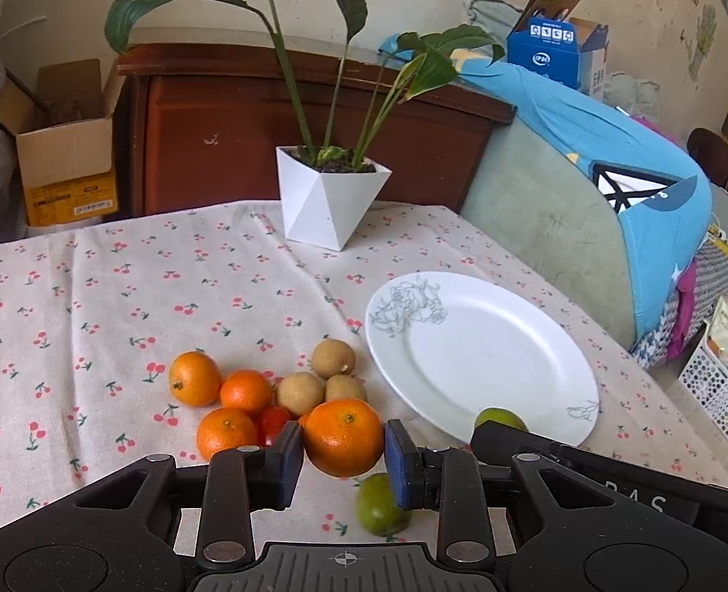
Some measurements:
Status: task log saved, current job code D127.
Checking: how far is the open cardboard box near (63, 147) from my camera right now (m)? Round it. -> 0.37
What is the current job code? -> D127
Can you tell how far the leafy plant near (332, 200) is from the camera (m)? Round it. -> 0.37
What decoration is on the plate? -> Grey floral line drawings
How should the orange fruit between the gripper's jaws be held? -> Gently, without squeezing it hard
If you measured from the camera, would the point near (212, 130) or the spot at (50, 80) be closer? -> point near (212, 130)
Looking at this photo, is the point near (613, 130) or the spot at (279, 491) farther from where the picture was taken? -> point near (613, 130)
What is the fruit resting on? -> Most of it is on a table covered with a light patterned cloth.
